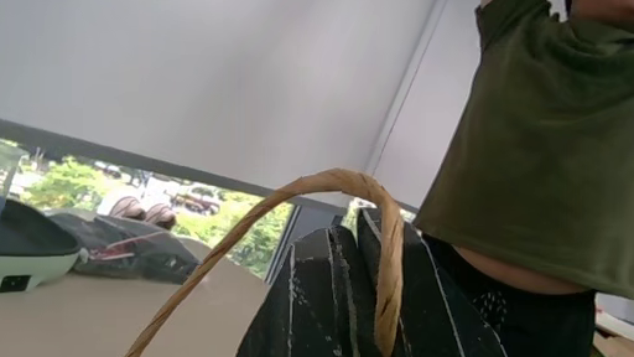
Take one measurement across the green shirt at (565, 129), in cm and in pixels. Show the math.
Real size ~ 44.9 cm
Edge pixels: (526, 266), (597, 22)
Apparent size = sqrt((597 - 526)**2 + (266 - 22)**2) = 254 px
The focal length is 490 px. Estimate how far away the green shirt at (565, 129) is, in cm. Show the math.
Distance = focal length * real size / apparent size = 490 * 44.9 / 254 = 86.6 cm
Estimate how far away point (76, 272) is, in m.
0.586
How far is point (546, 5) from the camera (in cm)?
88.1
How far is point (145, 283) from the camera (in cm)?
64.3
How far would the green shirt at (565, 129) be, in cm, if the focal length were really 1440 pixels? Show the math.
Distance = focal length * real size / apparent size = 1440 * 44.9 / 254 = 254.6 cm
